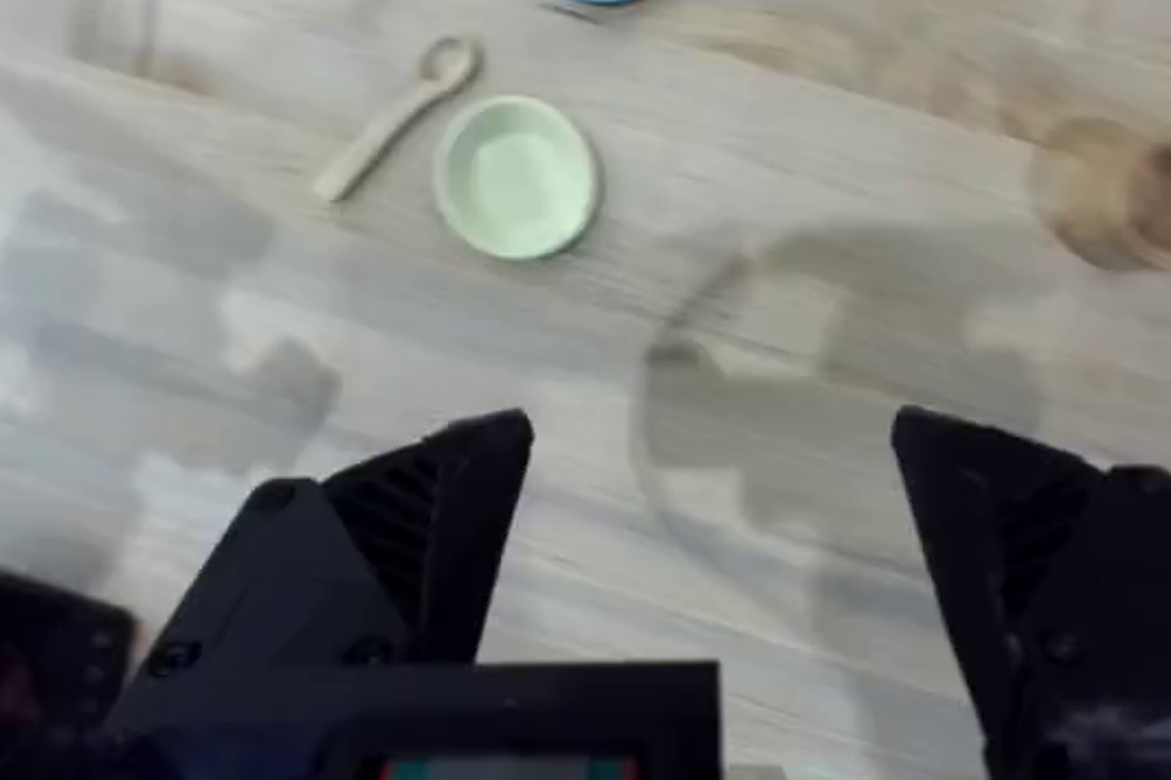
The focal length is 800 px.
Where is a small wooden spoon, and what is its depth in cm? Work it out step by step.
Pixel: (453, 58)
Edge pixels: (319, 196), (472, 42)
Apparent size = √((472 − 319)² + (196 − 42)²) = 217 px
Actual size ≈ 11.1 cm
Depth = focal length × actual size ÷ apparent size = 800 × 11.1 ÷ 217 = 40.9 cm
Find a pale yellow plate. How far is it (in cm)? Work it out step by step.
Pixel: (515, 179)
Edge pixels: (433, 177), (598, 177)
Apparent size = 598 − 433 = 165 px
Actual size ≈ 8.3 cm
Depth = focal length × actual size ÷ apparent size = 800 × 8.3 ÷ 165 = 40.2 cm
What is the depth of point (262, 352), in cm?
42.6
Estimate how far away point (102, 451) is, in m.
0.439
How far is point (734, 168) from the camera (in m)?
0.400
